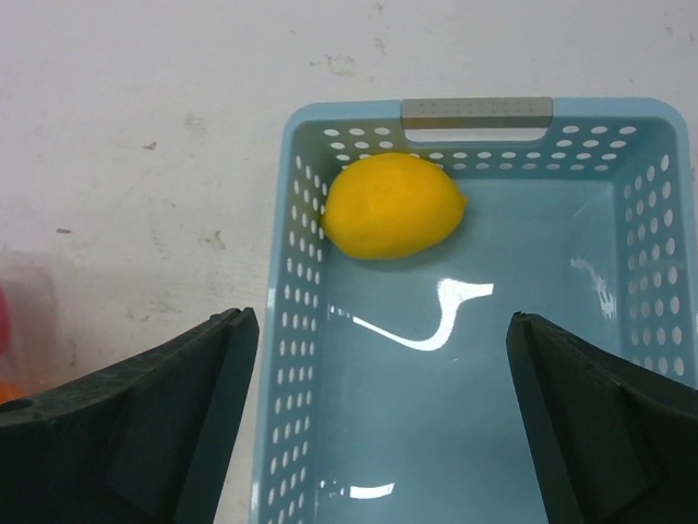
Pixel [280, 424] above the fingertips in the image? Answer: No.
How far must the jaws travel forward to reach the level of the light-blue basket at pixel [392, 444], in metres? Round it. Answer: 0.02 m ahead.
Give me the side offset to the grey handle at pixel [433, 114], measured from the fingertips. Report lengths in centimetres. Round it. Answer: 3 cm right, approximately.
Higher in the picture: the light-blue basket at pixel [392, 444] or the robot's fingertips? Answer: The robot's fingertips are higher in the picture.
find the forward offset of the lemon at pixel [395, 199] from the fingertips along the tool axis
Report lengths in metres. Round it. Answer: Still 0.12 m.
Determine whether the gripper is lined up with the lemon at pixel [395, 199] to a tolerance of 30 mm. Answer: no
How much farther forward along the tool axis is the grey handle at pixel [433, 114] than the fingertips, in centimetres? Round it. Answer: Something like 14 cm.
